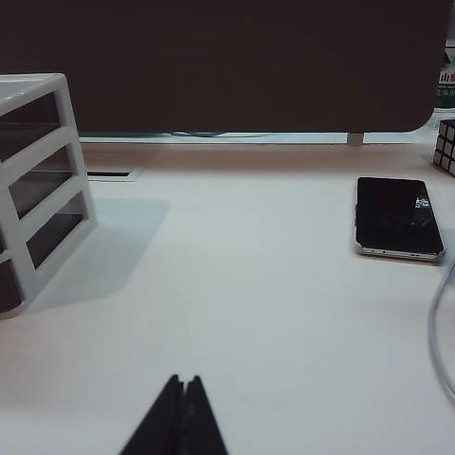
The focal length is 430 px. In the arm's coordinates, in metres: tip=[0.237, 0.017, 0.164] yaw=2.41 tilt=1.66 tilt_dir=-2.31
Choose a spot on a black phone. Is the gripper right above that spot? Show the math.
Black phone: pixel (397, 216)
Where the gripper would land: below the image
Gap right in the image: about 0.176 m
Gap up in the image: about 0.340 m
Image right, in the arm's axes = (cos(yaw), sin(yaw)) = (cos(2.41), sin(2.41)) = (-0.744, 0.668)
Image up, in the arm's axes = (-sin(yaw), cos(yaw)) = (-0.668, -0.744)
Move = gap right * image right + gap up * image up = 0.176 * (-0.744, 0.668) + 0.340 * (-0.668, -0.744) = (-0.358, -0.135) m
New position = tip + move = (0.237, 0.017) + (-0.358, -0.135) = (-0.121, -0.118) m
Length of the move = sqrt((-0.358)^2 + (-0.135)^2) = 0.383 m
Lined up (within 0.02 m)? 0.383 >= 0.02, so no
